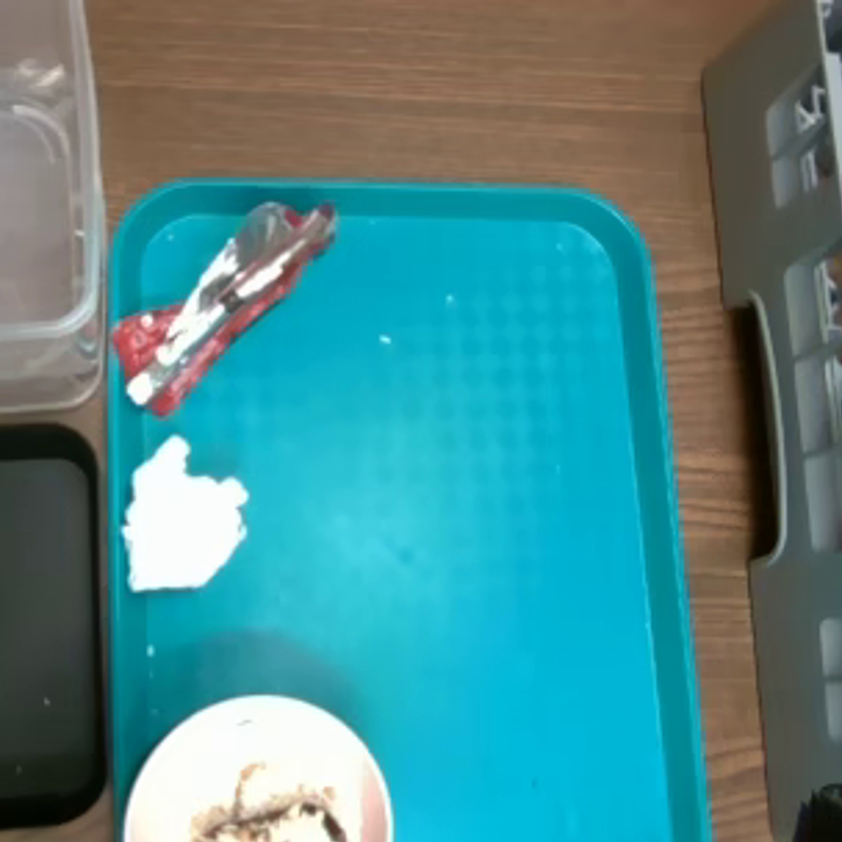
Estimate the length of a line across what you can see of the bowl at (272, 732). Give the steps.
True span ~ 12.2 cm
Edges: (123, 833), (391, 833)
Span in the image = 391 - 123 = 268 px
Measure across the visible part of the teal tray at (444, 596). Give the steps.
True span ~ 30.4 cm
Edges: (113, 592), (683, 558)
Span in the image = sqrt((683 - 113)**2 + (592 - 558)**2) = 571 px
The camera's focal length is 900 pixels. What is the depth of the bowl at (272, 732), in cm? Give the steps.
Depth = focal length * true span / span in the image = 900 * 12.2 / 268 = 41.0 cm
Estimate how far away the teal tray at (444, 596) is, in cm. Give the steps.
Depth = focal length * true span / span in the image = 900 * 30.4 / 571 = 47.9 cm
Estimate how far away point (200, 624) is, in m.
0.46
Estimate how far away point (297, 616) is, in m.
0.47
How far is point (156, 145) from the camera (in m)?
0.50
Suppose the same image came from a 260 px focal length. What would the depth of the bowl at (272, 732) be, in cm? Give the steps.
Depth = focal length * true span / span in the image = 260 * 12.2 / 268 = 11.8 cm
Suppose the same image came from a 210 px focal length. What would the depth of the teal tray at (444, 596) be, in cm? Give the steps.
Depth = focal length * true span / span in the image = 210 * 30.4 / 571 = 11.2 cm
